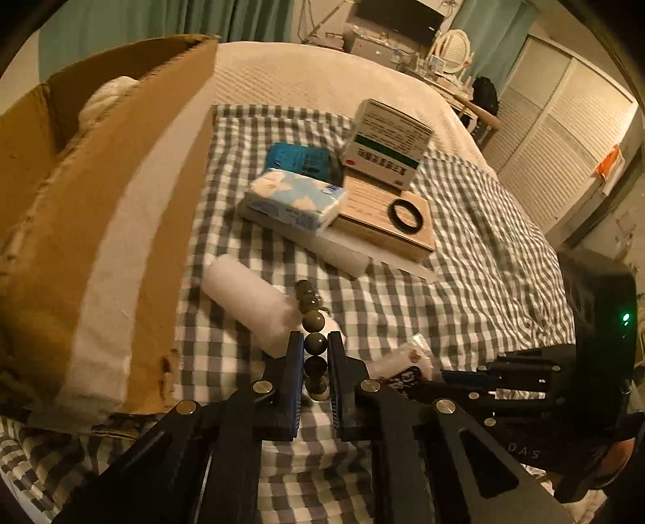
Question: How far apart are point [426, 134] and point [504, 273] in real space, point to point?
Answer: about 8.9 in

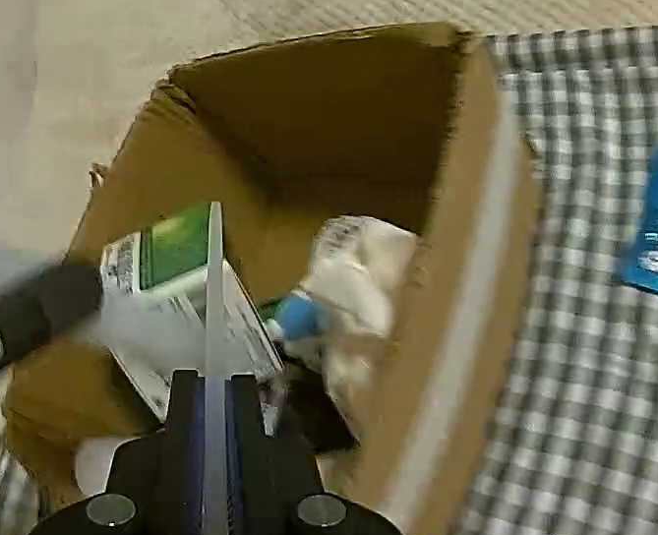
Question: How far apart are point [409, 113] and point [388, 84] in real space, point to point?
Answer: about 0.9 in

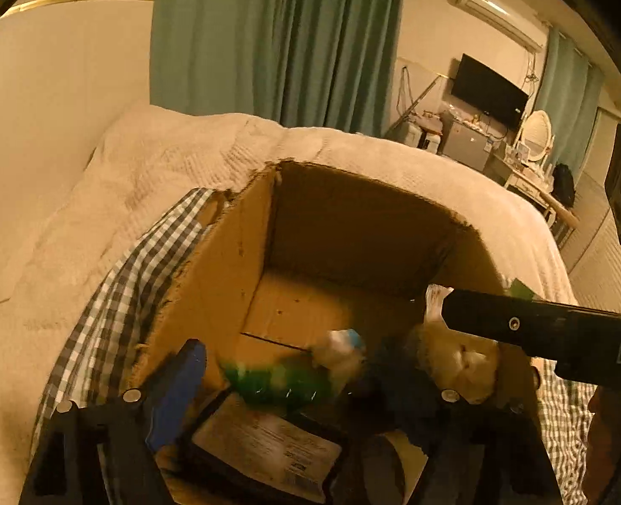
Question: How far apart are point [239, 201] and point [131, 229] in real space, point to point?
Answer: about 9.9 in

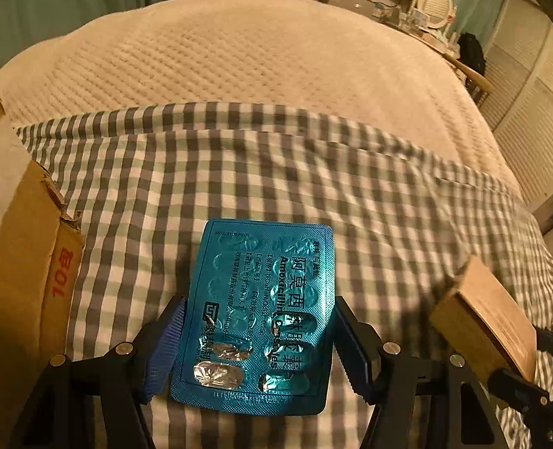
Question: How far apart are point [158, 357] and point [358, 435] in real space, point to point?
Answer: about 4.9 in

